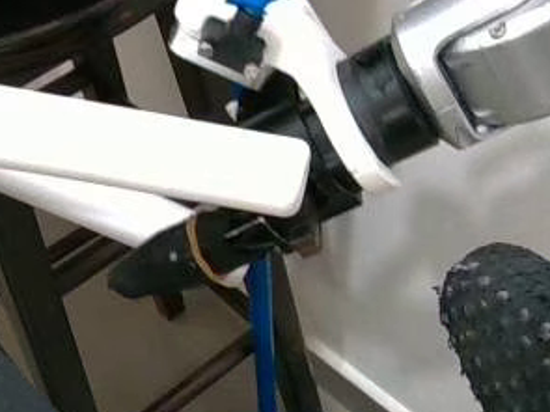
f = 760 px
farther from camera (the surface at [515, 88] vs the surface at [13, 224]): surface at [13, 224]
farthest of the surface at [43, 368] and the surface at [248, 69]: surface at [43, 368]
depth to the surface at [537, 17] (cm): 25.5
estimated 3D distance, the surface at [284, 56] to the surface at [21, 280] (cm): 35.8
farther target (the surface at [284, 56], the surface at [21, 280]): surface at [21, 280]
